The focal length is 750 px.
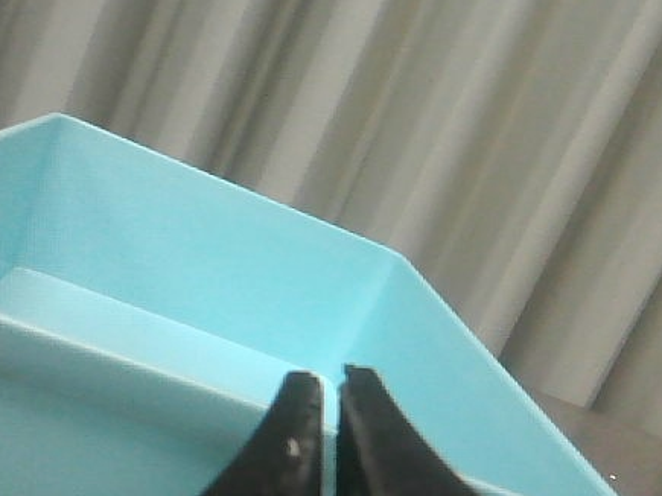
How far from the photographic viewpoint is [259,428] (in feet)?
0.30

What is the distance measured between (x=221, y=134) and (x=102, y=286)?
23.1 cm

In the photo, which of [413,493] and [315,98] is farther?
[315,98]

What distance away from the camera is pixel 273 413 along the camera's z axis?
3.78 inches

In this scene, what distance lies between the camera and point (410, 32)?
2.208 ft

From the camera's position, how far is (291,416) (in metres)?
0.09

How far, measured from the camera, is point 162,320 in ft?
1.58

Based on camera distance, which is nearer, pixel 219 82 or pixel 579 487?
pixel 579 487

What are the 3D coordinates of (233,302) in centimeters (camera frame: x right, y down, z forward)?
(-6.4, 3.5, 48.9)

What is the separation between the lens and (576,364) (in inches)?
30.29

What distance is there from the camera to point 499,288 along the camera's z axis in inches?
28.48

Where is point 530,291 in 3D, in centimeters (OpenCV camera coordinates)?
(19.5, 4.2, 73.5)

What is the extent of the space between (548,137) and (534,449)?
486 mm

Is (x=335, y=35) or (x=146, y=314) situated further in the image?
(x=335, y=35)

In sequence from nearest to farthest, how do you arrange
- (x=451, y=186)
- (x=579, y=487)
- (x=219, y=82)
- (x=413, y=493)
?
(x=413, y=493), (x=579, y=487), (x=219, y=82), (x=451, y=186)

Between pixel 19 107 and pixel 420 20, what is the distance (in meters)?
0.35

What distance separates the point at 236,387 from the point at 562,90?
0.45m

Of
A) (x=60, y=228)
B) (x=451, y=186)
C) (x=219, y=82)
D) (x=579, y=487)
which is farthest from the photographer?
(x=451, y=186)

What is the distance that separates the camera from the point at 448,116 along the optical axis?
26.36 inches

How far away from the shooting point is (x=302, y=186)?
66.0 centimetres

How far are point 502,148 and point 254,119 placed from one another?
240 millimetres

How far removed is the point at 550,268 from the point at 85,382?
0.66 meters

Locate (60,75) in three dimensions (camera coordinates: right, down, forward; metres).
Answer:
(-0.221, -0.141, 0.615)
